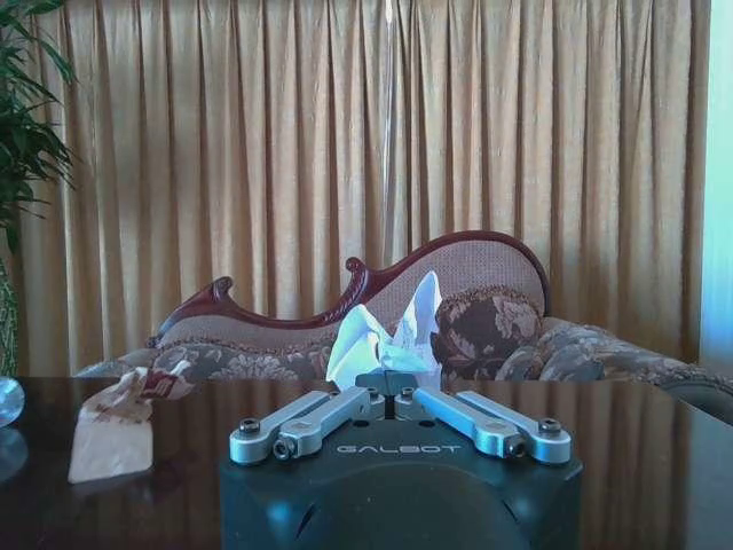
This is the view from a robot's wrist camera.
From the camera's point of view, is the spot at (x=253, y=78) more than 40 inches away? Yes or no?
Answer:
yes
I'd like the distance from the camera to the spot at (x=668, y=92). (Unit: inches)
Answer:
92.0 inches
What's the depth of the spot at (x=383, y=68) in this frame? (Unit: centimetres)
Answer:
235.4 centimetres
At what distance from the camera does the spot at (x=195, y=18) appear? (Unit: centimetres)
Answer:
237.6 centimetres
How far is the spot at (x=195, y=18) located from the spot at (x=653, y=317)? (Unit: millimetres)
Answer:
2939 millimetres
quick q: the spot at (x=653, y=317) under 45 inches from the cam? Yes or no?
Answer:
no
